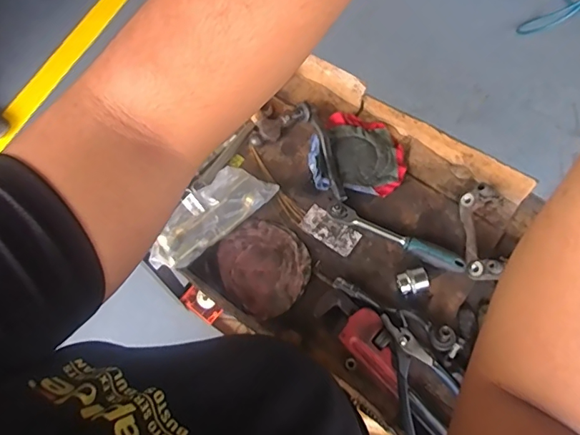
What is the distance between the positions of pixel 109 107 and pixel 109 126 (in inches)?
0.45

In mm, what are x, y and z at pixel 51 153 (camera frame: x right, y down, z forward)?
(-128, -34, 253)

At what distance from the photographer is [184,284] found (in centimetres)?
153.4

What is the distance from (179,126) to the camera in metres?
0.277

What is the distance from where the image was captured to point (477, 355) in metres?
0.319

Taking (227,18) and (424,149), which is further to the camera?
(424,149)

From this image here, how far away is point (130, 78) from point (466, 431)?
11.40 inches

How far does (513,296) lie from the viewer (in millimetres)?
287

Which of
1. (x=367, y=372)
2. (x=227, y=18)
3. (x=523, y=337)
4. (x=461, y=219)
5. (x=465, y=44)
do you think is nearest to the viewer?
(x=227, y=18)

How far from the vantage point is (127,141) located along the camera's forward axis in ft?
0.869

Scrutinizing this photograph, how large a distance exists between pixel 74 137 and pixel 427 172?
69.8cm

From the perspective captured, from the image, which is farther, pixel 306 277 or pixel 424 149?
pixel 424 149

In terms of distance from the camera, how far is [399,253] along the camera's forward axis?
2.620 feet

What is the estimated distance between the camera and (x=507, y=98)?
183.2cm

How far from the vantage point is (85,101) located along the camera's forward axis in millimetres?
265

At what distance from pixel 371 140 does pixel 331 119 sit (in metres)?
0.083

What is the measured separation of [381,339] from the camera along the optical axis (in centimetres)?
71.6

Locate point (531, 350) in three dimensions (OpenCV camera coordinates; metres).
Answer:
(0.141, 0.077, 0.274)

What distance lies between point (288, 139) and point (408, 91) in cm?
125.2

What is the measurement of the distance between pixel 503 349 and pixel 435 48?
6.362 feet

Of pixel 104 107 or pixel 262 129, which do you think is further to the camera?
pixel 262 129

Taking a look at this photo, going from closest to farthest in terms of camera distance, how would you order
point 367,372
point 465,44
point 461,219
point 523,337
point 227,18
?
1. point 227,18
2. point 523,337
3. point 367,372
4. point 461,219
5. point 465,44

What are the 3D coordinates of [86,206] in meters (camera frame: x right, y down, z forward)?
(-0.110, -0.006, 0.254)
